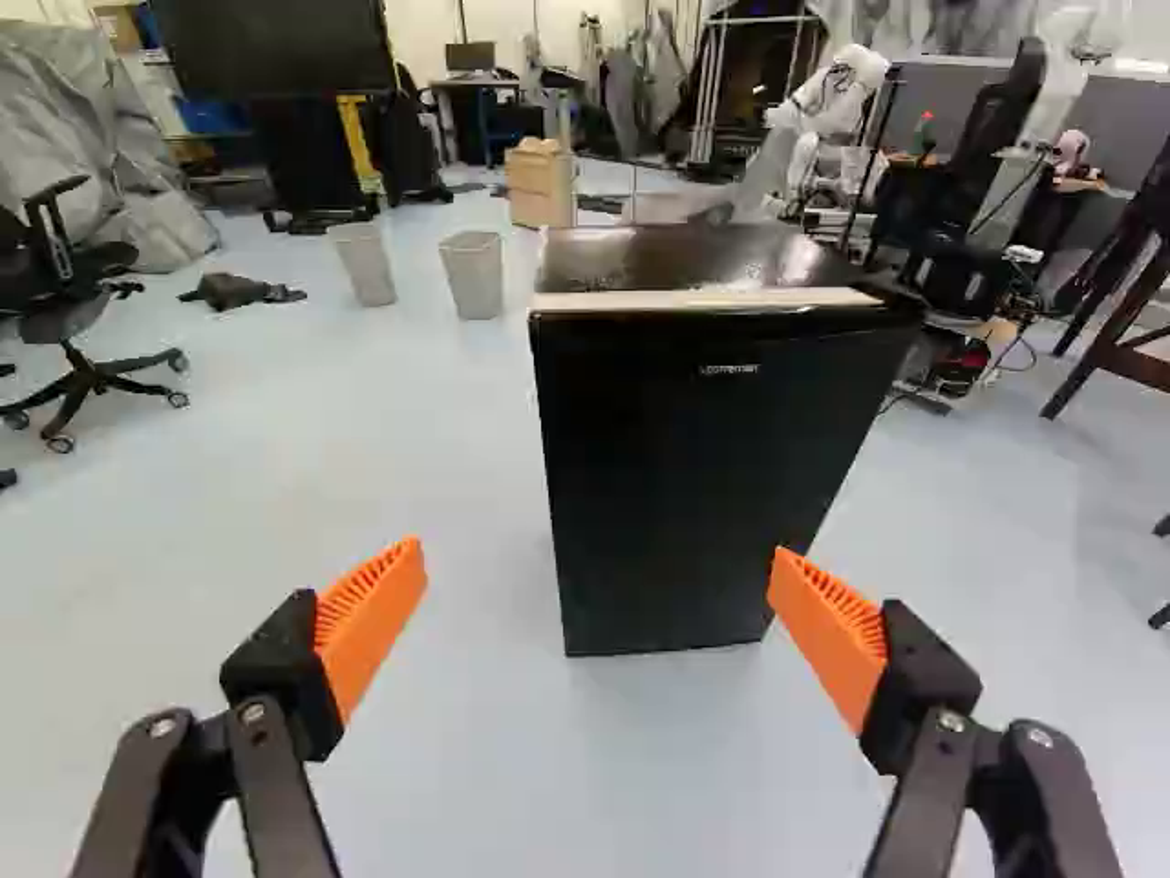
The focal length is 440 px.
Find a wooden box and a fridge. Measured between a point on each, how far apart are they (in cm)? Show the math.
Wooden box: pixel (542, 182), depth ≈ 320.0 cm
Fridge: pixel (688, 474), depth ≈ 63.8 cm
Offset in the image plane ≈ 211.7 cm
Depth offset = 320.0 - 63.8 = 256.2 cm
Straight-line distance = sqrt(offset in the image plane^2 + depth offset^2) = sqrt(211.7^2 + 256.2^2) = 332.3 cm
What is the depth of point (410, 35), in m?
5.16
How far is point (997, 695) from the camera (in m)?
0.93
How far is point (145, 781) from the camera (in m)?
0.08
